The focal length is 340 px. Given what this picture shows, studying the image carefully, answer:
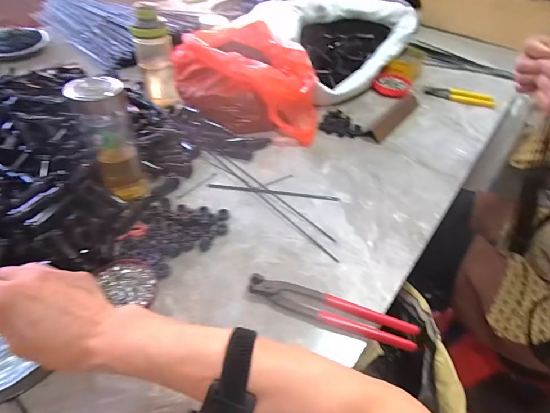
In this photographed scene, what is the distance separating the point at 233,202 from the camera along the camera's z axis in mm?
525

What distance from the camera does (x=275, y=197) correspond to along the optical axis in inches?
21.06

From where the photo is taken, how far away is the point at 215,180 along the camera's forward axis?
22.14 inches

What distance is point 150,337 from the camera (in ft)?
0.856

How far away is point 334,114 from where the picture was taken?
0.715m

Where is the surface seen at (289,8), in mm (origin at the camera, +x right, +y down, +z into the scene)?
(33, -452, 767)

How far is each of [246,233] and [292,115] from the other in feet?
0.892

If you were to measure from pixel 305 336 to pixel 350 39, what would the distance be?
0.772 meters

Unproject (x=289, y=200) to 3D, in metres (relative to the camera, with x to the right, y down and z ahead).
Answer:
(0.024, -0.009, 0.536)

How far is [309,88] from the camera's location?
2.158 ft

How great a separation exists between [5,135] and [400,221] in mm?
629

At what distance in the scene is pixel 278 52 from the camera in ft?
2.338

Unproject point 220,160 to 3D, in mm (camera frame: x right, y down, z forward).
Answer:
(-97, -81, 594)

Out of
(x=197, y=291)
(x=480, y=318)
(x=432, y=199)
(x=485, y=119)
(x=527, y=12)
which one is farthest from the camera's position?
(x=527, y=12)

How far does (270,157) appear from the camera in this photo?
0.614m

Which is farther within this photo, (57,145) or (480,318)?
(480,318)

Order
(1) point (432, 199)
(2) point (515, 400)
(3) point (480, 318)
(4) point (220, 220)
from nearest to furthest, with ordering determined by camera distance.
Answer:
(4) point (220, 220) < (1) point (432, 199) < (3) point (480, 318) < (2) point (515, 400)

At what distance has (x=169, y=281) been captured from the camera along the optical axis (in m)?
0.422

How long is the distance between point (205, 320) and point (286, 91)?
1.391ft

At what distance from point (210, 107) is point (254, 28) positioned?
0.230m

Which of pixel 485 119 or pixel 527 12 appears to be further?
pixel 527 12

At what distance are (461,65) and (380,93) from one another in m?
0.357

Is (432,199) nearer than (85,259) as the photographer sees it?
No
